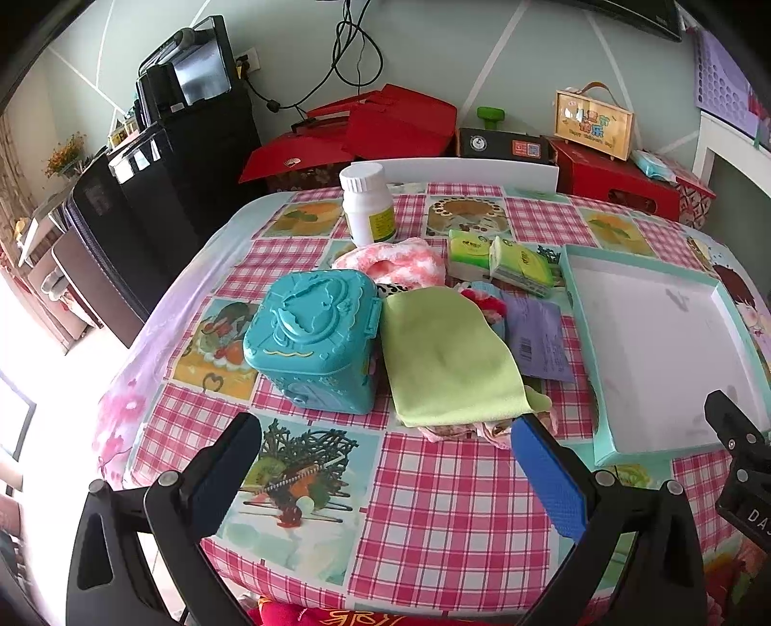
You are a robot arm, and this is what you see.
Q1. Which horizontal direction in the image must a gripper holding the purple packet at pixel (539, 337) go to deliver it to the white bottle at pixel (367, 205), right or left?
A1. left

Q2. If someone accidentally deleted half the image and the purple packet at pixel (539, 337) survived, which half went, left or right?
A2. left

